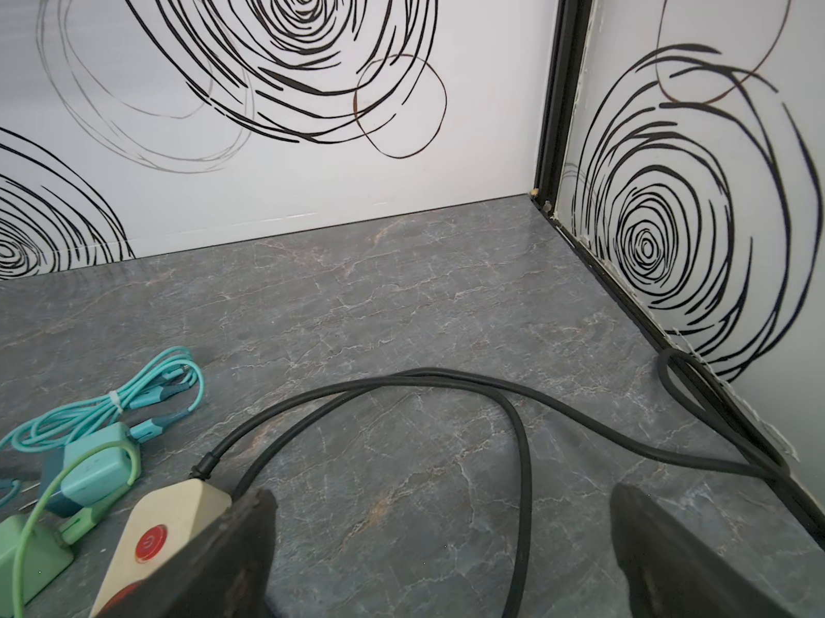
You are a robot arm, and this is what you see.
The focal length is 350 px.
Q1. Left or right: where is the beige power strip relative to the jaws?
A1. Left

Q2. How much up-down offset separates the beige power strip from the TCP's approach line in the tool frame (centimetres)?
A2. 10.8 cm down

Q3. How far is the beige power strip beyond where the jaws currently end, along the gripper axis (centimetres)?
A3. 6.9 cm

